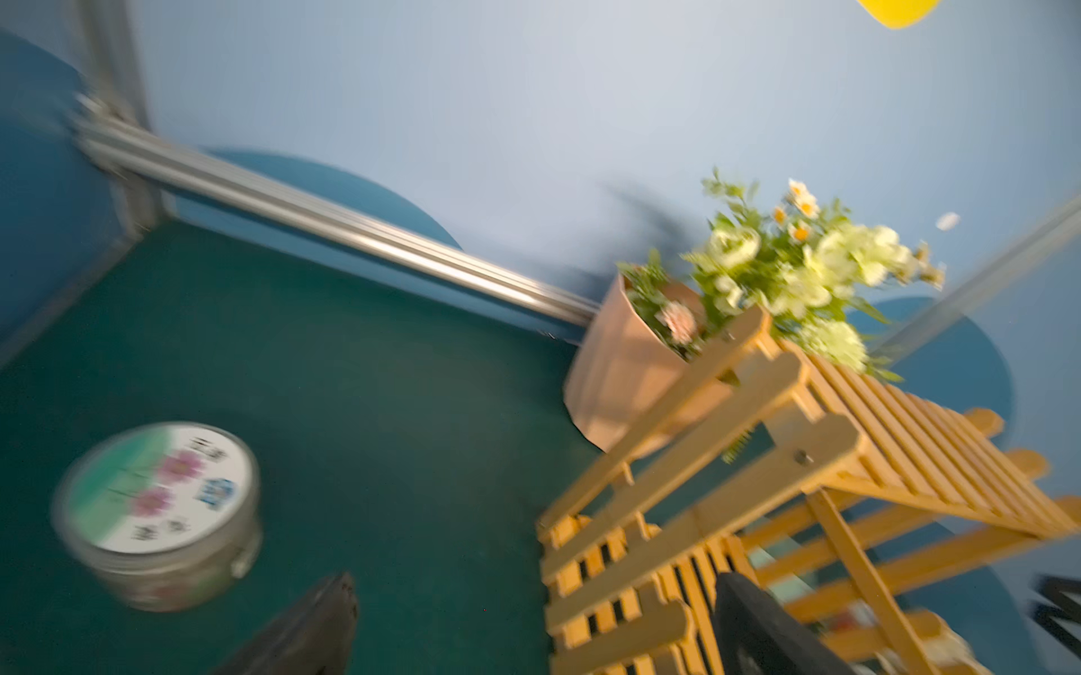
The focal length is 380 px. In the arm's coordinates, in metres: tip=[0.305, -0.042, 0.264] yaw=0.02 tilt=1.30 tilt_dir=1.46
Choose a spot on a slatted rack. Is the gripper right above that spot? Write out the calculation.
Slatted rack: pixel (865, 441)
Where the gripper would land: below the image
Offset right in the image: about 0.135 m
Offset up in the image: about 0.059 m
Image right, in the arm's axes = (cos(yaw), sin(yaw)) = (cos(0.02), sin(0.02)) = (1.000, 0.020)
Image up, in the arm's axes = (-sin(yaw), cos(yaw)) = (-0.020, 1.000)
Move = offset right * image right + offset up * image up = 0.135 * (1.000, 0.020) + 0.059 * (-0.020, 1.000) = (0.134, 0.062) m
New position = tip + move = (0.305, -0.042) + (0.134, 0.062) = (0.439, 0.020) m
Length of the move = sqrt(0.134^2 + 0.062^2) = 0.148 m
Lined up (within 0.02 m)? 0.148 >= 0.02, so no
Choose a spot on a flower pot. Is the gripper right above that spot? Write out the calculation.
Flower pot: pixel (625, 369)
Where the gripper would land: below the image
Offset right in the image: about 0.160 m
Offset up in the image: about 0.249 m
Image right, in the arm's axes = (cos(yaw), sin(yaw)) = (cos(0.02), sin(0.02)) = (1.000, 0.020)
Image up, in the arm's axes = (-sin(yaw), cos(yaw)) = (-0.020, 1.000)
Move = offset right * image right + offset up * image up = 0.160 * (1.000, 0.020) + 0.249 * (-0.020, 1.000) = (0.155, 0.252) m
New position = tip + move = (0.305, -0.042) + (0.155, 0.252) = (0.460, 0.210) m
Length of the move = sqrt(0.155^2 + 0.252^2) = 0.296 m
Lined up (within 0.02 m)? 0.296 >= 0.02, so no
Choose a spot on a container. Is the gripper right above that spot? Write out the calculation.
Container: pixel (155, 502)
Where the gripper would land: below the image
Offset right in the image: about -0.146 m
Offset up in the image: about 0.064 m
Image right, in the arm's axes = (cos(yaw), sin(yaw)) = (cos(0.02), sin(0.02)) = (1.000, 0.020)
Image up, in the arm's axes = (-sin(yaw), cos(yaw)) = (-0.020, 1.000)
Move = offset right * image right + offset up * image up = -0.146 * (1.000, 0.020) + 0.064 * (-0.020, 1.000) = (-0.147, 0.061) m
New position = tip + move = (0.305, -0.042) + (-0.147, 0.061) = (0.158, 0.019) m
Length of the move = sqrt((-0.147)^2 + 0.061^2) = 0.159 m
Lined up (within 0.02 m)? 0.159 >= 0.02, so no
